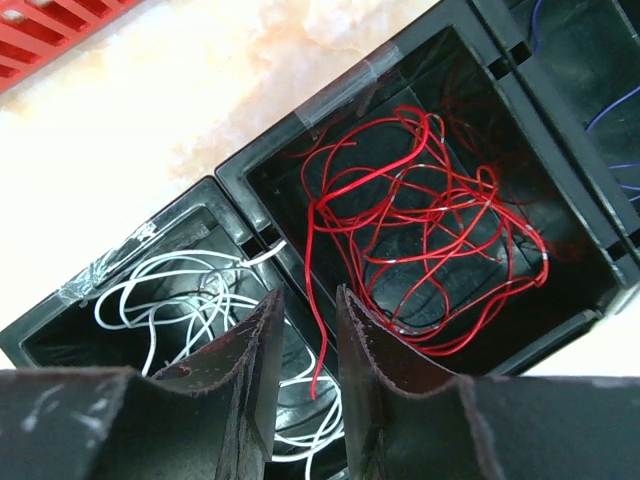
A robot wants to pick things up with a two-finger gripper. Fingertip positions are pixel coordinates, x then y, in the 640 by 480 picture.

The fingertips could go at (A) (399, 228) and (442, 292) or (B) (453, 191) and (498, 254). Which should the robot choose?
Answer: A

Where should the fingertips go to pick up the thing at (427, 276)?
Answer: [[396, 236], [433, 293]]

